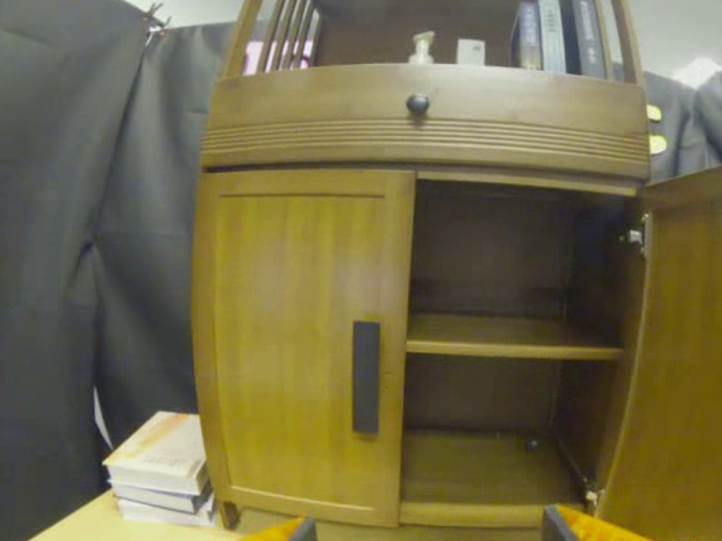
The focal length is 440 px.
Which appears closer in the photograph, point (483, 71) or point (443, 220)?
point (483, 71)

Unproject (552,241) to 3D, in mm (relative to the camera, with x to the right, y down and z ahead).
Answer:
(336, -64, 714)

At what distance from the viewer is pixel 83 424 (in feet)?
2.58

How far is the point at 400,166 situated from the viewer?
436 mm

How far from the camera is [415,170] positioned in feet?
1.40

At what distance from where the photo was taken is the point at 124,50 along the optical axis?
86.5 centimetres

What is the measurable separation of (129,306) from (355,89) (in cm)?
70.3

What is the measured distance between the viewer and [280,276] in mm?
441

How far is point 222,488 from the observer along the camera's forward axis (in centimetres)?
46.3

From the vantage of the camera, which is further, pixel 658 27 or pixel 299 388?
pixel 658 27

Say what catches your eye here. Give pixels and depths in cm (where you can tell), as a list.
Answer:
- small bottle (420, 48)
- dark vertical handle (366, 375): 42.0 cm
- wooden shoe cabinet (428, 129): 42.8 cm

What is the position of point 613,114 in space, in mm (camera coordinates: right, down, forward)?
(268, -203, 392)

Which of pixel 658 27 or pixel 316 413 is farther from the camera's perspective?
pixel 658 27

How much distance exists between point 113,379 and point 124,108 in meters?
0.70

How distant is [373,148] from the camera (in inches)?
17.12

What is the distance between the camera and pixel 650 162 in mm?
382

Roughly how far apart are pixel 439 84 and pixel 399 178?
0.438ft

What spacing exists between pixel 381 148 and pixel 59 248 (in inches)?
30.20
